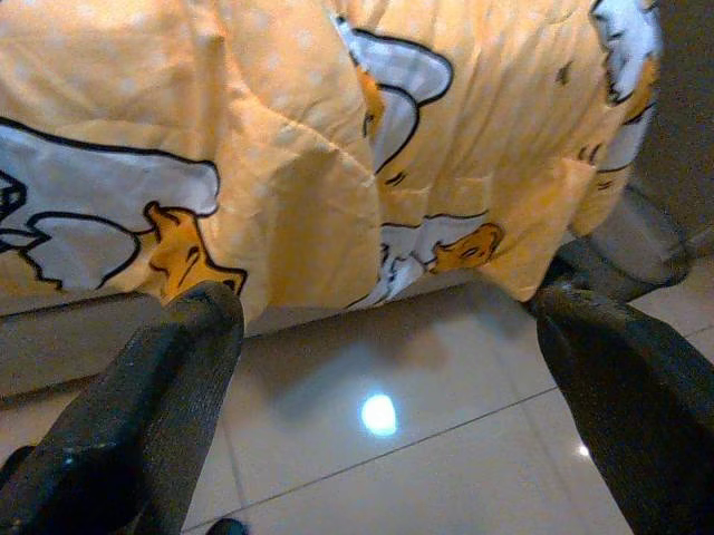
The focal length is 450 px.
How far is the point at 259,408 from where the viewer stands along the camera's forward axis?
790 millimetres

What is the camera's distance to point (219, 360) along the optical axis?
0.088 meters

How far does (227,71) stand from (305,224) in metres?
0.143

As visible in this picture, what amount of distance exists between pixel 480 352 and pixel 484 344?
0.022 meters

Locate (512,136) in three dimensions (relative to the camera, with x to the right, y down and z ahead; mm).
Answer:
(179, -147, 513)

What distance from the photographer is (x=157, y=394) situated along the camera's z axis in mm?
63

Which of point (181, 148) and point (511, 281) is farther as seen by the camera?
point (511, 281)

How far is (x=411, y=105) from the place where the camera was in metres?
0.423

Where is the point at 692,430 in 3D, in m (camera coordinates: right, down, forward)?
(0.045, 0.022, 0.061)

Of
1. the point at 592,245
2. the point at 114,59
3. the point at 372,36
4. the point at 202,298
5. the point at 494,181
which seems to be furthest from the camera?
the point at 592,245

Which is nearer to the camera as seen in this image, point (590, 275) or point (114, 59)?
point (114, 59)

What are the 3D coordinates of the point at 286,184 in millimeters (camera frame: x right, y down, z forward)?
(-53, -63, 352)

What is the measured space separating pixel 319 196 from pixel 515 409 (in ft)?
2.290

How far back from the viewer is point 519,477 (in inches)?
32.78

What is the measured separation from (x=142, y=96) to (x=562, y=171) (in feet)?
1.604

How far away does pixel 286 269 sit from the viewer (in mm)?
463

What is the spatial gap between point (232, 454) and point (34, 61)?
625 mm

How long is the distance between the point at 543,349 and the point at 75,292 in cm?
46.7

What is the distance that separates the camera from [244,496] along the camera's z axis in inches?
28.11

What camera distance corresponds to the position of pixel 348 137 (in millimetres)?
351

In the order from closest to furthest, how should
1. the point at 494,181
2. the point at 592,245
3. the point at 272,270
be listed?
the point at 272,270 → the point at 494,181 → the point at 592,245

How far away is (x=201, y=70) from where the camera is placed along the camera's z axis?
31.9 cm

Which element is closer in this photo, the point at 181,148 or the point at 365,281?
the point at 181,148
